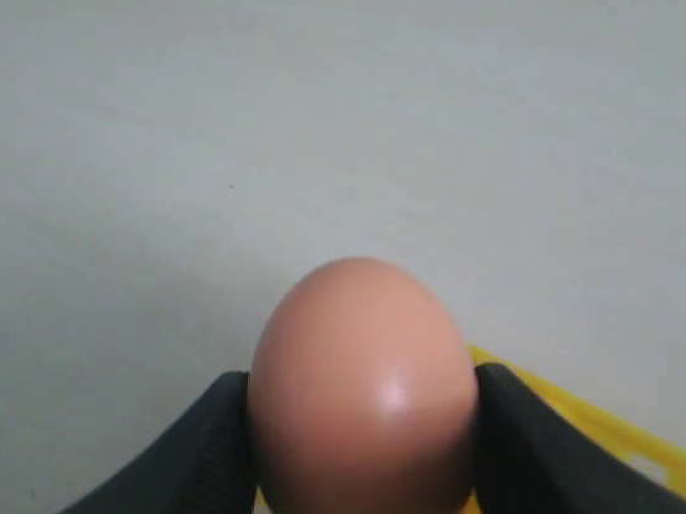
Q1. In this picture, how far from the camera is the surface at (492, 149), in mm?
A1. About 233 mm.

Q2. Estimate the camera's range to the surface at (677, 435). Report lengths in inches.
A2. The depth is 6 in.

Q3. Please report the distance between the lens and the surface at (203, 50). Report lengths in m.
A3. Around 0.33 m.

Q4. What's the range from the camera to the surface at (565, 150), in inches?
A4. 9 in.

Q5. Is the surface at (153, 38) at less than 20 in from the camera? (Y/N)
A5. Y.

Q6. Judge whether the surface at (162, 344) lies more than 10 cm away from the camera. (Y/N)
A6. Y.

